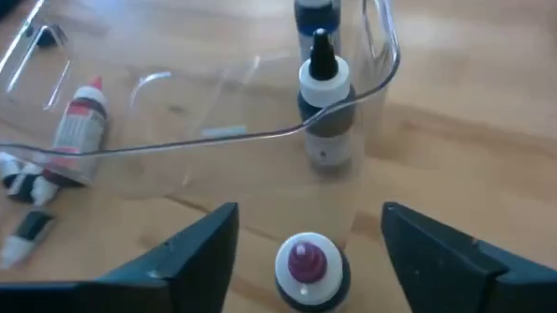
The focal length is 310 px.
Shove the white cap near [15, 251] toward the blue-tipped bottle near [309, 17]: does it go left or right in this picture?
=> right
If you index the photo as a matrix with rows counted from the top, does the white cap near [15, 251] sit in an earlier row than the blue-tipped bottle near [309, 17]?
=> no
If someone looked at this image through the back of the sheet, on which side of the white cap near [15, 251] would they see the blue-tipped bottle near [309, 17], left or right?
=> left
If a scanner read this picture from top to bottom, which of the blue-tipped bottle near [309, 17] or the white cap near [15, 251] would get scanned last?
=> the white cap
